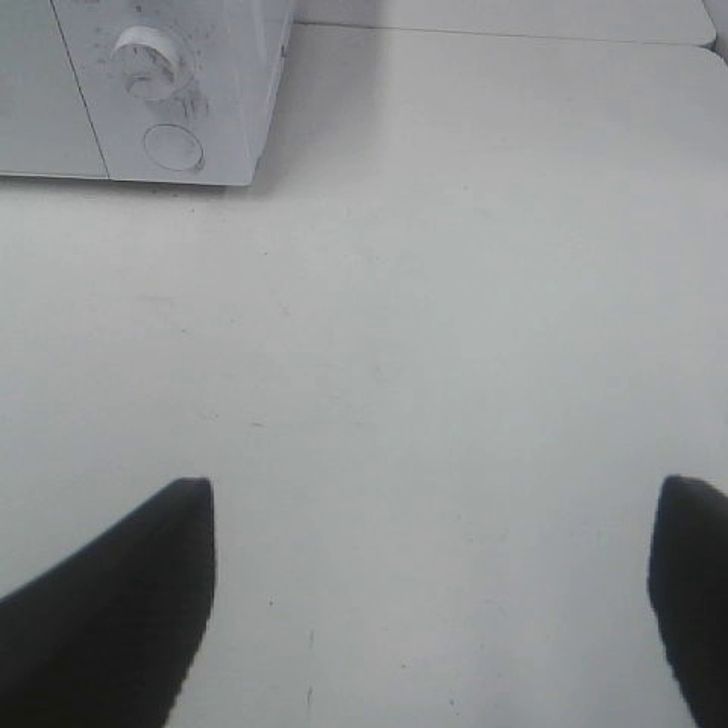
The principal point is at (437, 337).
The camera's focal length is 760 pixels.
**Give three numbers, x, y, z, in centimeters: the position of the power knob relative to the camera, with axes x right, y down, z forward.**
(-15.6, -14.9, 41.9)

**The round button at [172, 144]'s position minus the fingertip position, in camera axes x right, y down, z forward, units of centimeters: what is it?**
(-16.7, -15.2, 36.1)

